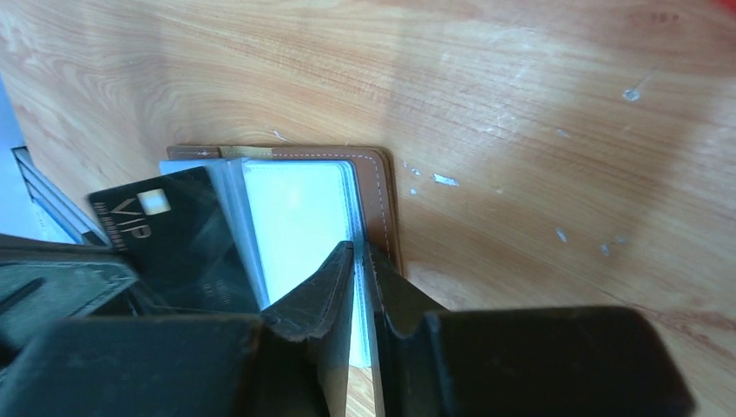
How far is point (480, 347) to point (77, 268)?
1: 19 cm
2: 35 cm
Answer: 1
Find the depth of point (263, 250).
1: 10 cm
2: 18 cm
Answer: 2
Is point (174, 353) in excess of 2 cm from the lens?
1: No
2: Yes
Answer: 2
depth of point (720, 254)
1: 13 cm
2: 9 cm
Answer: 2
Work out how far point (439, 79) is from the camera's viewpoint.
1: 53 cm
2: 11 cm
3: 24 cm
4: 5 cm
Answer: 2
